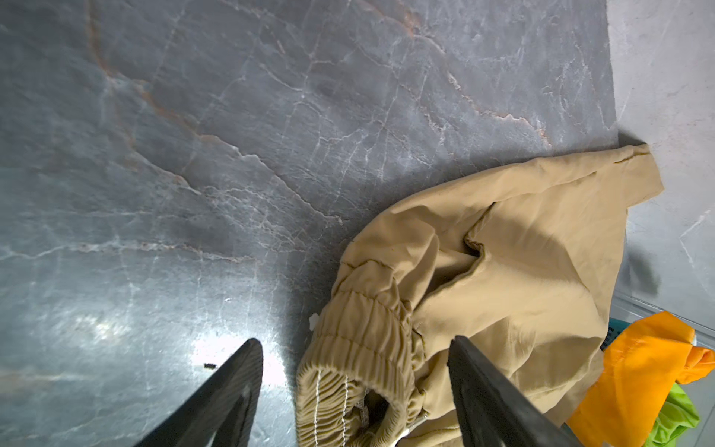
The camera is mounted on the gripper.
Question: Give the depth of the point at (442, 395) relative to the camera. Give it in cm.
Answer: 18.9 centimeters.

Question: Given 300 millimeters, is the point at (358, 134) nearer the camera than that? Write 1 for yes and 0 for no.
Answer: 1

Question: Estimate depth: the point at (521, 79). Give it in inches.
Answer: 7.2 inches.

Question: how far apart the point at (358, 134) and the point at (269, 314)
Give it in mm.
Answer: 97 millimeters.

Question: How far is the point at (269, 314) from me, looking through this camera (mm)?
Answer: 128 millimeters.

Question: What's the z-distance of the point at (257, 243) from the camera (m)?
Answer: 0.116 meters.

